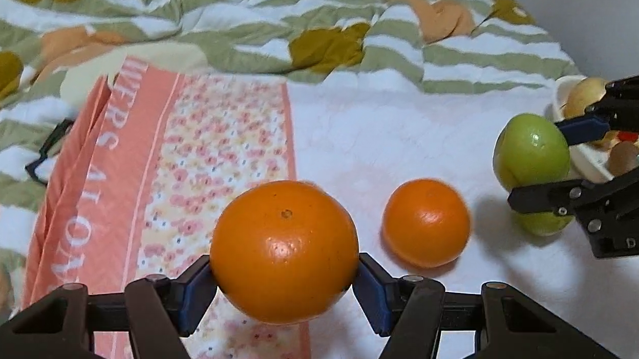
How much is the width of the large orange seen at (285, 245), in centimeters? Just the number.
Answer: 5.2
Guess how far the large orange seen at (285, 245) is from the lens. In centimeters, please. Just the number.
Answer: 12.2
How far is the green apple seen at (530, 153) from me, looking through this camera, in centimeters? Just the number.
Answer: 18.3
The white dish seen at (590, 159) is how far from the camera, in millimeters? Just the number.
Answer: 259
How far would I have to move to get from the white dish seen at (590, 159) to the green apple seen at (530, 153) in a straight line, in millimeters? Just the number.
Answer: 152
